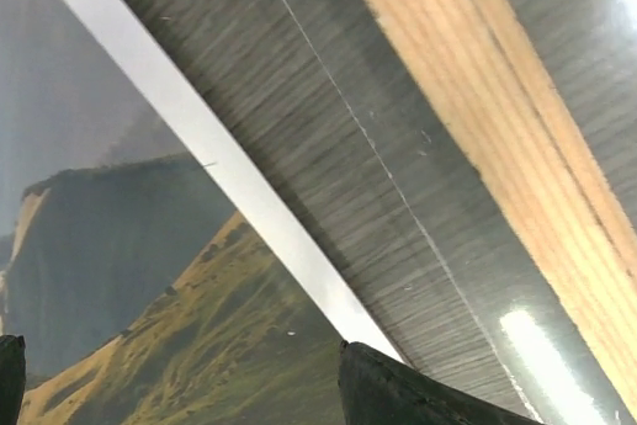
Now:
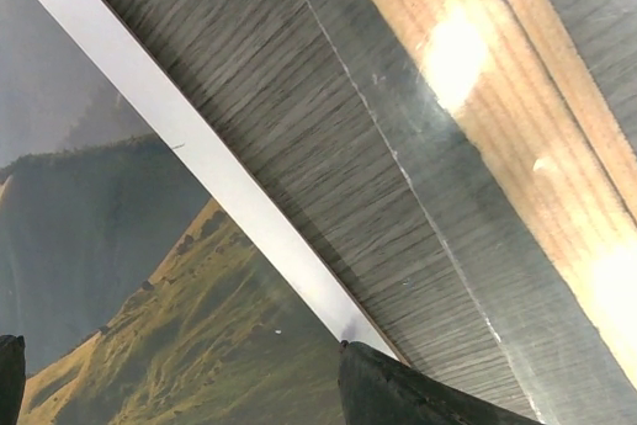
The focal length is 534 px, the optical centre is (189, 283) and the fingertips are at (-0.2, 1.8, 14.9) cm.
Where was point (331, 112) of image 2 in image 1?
[347, 136]
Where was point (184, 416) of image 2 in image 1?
[196, 416]
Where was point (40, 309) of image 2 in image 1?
[64, 314]
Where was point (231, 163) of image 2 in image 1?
[256, 179]
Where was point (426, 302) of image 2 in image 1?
[426, 305]
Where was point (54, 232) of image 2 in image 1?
[86, 241]
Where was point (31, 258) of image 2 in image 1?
[60, 265]
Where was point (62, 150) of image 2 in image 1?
[100, 166]
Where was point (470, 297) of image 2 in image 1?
[463, 301]
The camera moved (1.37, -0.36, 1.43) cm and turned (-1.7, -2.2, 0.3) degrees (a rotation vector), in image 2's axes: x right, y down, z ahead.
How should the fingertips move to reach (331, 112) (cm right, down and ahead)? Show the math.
Same point in image 1: (347, 136)
Lens distortion: small
Without the rotation = (347, 136) rotated by (1.7, 2.2, -0.3) degrees = (370, 116)
Parallax in x = 370 - 331 = 39 px
Pixels from centre = 370 - 189 = 181 px
Depth = (focal length * move right - pixels from centre * move ahead) / parallax = (534 * 1.37 - 181 * 1.43) / 39 = (731.58 - 258.83) / 39 = 472.75 / 39 = 12.1 cm
Right of the camera = (x - centre x) * depth / focal length = (331 - 189) * 12.1 / 534 = 3.2 cm
Down from the camera = (y - centre y) * depth / focal length = (112 - 283) * 12.1 / 534 = -3.9 cm
Offset = (right, down, depth) - fingertips = (3.2, -3.9, 12.1) - (-0.2, 1.8, 14.9) = (3.4, -5.7, -2.8) cm
Is that point where the fingertips would close? no
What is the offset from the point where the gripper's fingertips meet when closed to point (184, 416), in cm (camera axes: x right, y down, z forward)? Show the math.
Same point in image 1: (196, 416)
Lens distortion: small
Without the rotation = (196, 416) rotated by (1.7, 2.2, -0.3) degrees = (217, 399)
Parallax in x = 217 - 184 = 33 px
Pixels from centre = 217 - 189 = 28 px
Depth = (focal length * move right - pixels from centre * move ahead) / parallax = (534 * 1.37 - 28 * 1.43) / 33 = (731.58 - 40.04) / 33 = 691.54 / 33 = 21.0 cm
Right of the camera = (x - centre x) * depth / focal length = (184 - 189) * 21.0 / 534 = -0.2 cm
Down from the camera = (y - centre y) * depth / focal length = (416 - 283) * 21.0 / 534 = 5.2 cm
Offset = (right, down, depth) - fingertips = (-0.2, 5.2, 21.0) - (-0.2, 1.8, 14.9) = (0.0, 3.4, 6.1) cm
Is that point where the fingertips would close? no
